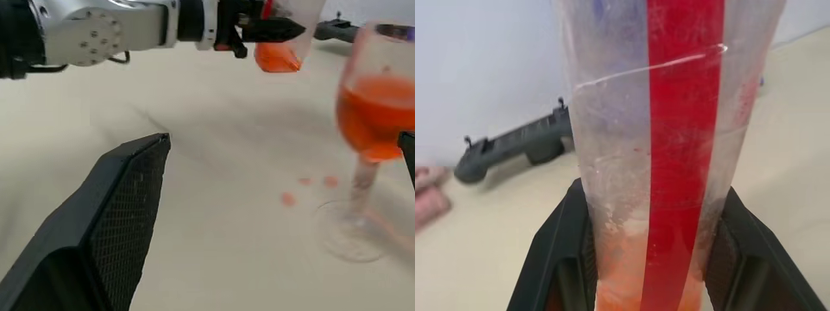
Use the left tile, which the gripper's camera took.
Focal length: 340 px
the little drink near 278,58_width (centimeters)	5
